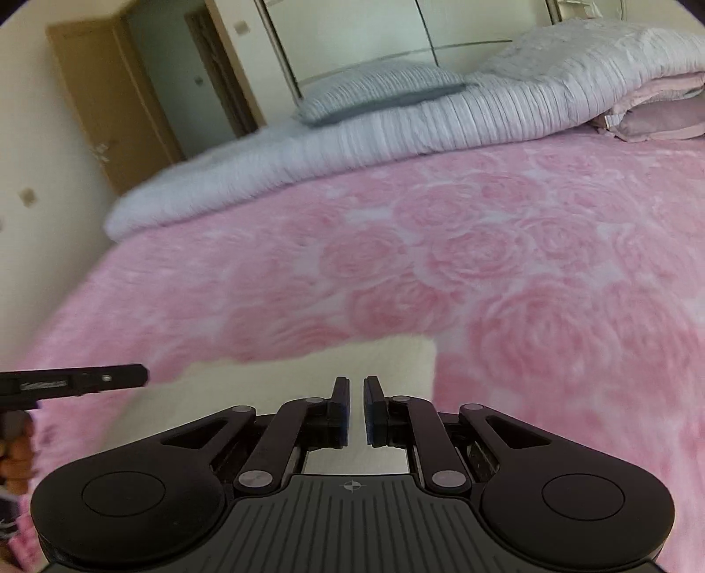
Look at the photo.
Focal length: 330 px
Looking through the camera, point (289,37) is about 149.7 centimeters away.
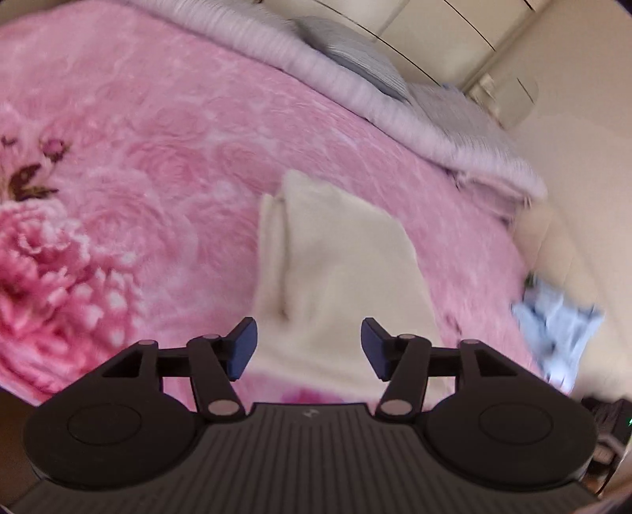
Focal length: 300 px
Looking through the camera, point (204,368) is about 7.7 centimeters away.
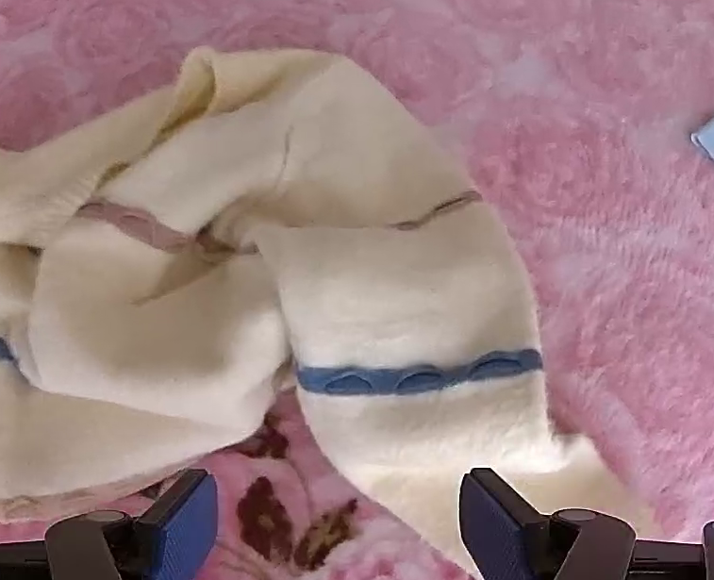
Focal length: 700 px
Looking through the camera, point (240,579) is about 36.1 centimeters away.
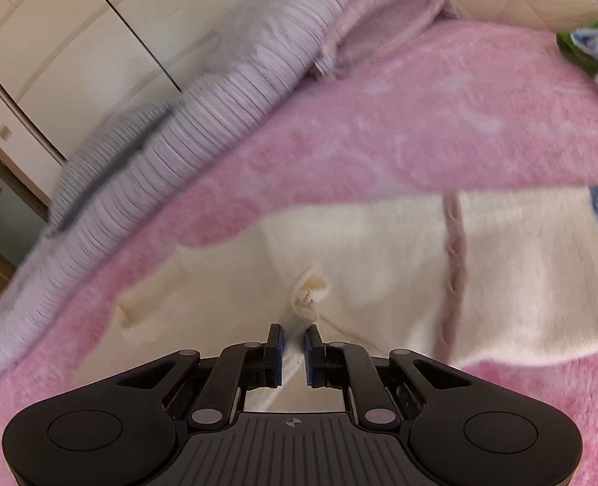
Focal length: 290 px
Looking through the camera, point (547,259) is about 15.3 centimeters away.
